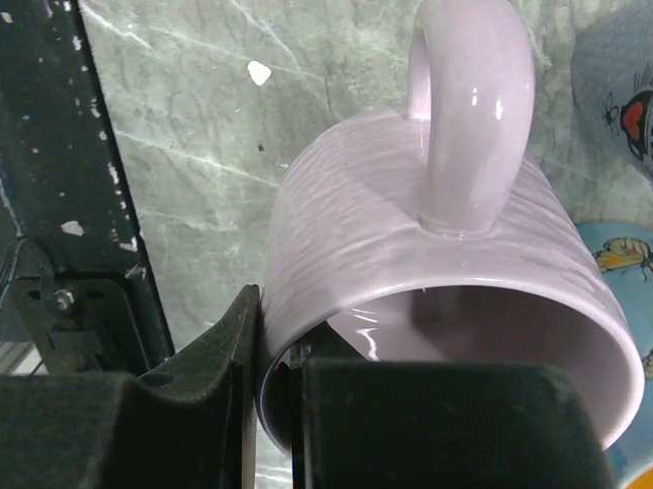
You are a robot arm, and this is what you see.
| true distance pixel x=352, y=133 to the lilac mug near x=429, y=245 | 6cm |
| the lilac mug near x=429, y=245 distance from viewpoint | 9cm |
| nearer item, pixel x=367, y=119 vs pixel x=244, y=374 | pixel x=244, y=374 |
| depth at pixel x=314, y=242 | 11cm |
| pixel x=484, y=273 distance from viewpoint | 9cm |
| more remote of pixel x=352, y=133 and pixel x=353, y=54 | pixel x=353, y=54 |
| depth of pixel x=74, y=67 | 19cm |
